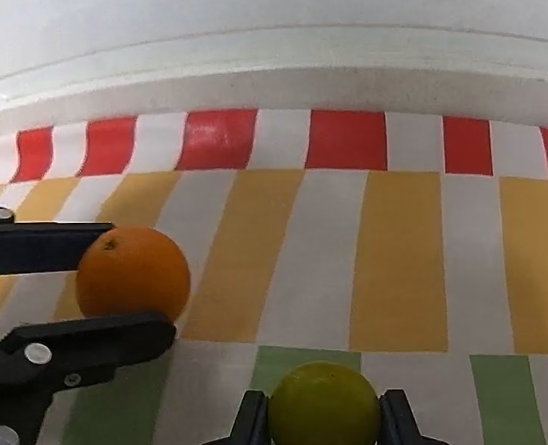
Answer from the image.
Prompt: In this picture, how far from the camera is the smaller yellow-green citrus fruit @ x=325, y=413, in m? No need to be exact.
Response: Looks like 0.10 m.

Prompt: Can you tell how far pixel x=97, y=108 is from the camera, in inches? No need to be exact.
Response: Approximately 11 in.

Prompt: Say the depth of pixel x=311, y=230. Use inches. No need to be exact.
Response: Estimated at 8 in.

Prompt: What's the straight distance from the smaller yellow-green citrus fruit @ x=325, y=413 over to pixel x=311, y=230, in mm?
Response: 122 mm

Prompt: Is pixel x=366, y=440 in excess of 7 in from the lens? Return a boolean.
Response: false

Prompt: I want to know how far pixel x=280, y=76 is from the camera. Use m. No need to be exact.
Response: 0.25 m from the camera.

